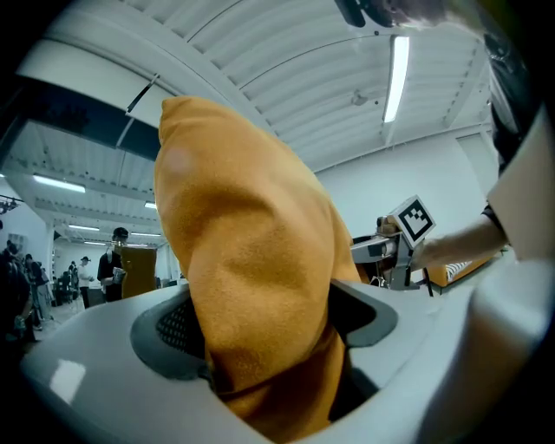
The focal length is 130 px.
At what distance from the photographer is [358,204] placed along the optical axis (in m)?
2.235

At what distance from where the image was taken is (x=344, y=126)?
1677mm

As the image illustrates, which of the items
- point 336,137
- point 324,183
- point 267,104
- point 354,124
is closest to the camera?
point 267,104

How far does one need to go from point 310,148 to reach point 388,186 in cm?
167.9

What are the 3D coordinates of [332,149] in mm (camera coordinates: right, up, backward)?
(1119, 1391, -2255)

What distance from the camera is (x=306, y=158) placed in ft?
8.007

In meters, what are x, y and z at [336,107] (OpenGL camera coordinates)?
(0.831, 1.534, -1.338)

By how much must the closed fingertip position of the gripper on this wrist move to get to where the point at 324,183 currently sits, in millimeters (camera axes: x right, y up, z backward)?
(1017, 827, -2449)

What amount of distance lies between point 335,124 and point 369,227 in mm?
1863

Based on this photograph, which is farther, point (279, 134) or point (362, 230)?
point (362, 230)

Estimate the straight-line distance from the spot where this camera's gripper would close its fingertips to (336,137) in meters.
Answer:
2.585

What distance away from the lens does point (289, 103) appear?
1.279m

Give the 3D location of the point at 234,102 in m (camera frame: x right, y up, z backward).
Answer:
(-0.437, 1.273, -1.093)

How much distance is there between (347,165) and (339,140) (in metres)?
0.571

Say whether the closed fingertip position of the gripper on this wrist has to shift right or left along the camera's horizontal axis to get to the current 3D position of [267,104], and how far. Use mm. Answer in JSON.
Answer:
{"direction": "left", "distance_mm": 99}

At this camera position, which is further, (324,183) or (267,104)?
(324,183)

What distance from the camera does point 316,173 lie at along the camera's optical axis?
2.665 metres

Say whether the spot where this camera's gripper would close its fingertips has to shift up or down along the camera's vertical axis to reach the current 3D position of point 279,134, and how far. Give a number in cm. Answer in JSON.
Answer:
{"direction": "up", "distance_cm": 134.8}

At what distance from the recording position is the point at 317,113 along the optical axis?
4.710 ft

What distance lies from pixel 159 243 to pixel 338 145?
6.599 m

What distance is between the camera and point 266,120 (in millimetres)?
1479

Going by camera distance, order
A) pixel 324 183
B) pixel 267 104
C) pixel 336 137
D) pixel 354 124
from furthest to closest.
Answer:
pixel 324 183, pixel 336 137, pixel 354 124, pixel 267 104

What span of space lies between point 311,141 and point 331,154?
67.7 cm

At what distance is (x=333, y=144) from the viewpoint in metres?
2.106

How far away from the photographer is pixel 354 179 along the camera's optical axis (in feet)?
7.559

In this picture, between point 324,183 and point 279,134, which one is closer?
point 279,134

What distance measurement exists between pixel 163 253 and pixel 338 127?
666.2cm
